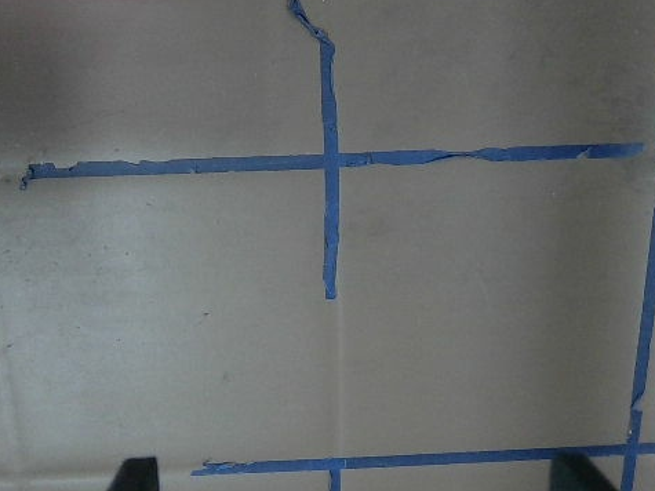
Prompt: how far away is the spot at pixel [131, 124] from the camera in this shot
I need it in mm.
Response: 430 mm

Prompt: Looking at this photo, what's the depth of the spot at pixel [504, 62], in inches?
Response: 17.1 in

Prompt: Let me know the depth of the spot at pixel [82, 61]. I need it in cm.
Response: 41.7 cm

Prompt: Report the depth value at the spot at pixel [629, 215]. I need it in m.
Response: 0.470 m

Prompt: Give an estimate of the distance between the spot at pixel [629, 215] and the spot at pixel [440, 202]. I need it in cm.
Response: 14.0 cm

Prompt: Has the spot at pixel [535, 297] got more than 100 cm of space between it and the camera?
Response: No

